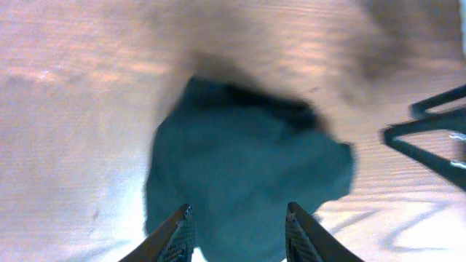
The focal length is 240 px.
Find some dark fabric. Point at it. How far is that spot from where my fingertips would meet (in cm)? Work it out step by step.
Where the fingertips would meet: pixel (232, 215), depth ≈ 9.5 cm
Dark fabric: pixel (245, 157), depth ≈ 28.1 cm
Forward = object depth - fingertip depth = 28.1 - 9.5 = 18.6 cm
Right of the fingertips ≈ 1.3 cm
Down from the fingertips ≈ -0.3 cm
Total distance = √(forward² + right² + down²) = √(18.6² + 1.3² + (-0.3)²) = 18.6 cm
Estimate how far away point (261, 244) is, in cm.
28.1
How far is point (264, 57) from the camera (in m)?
0.293
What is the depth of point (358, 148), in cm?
30.7
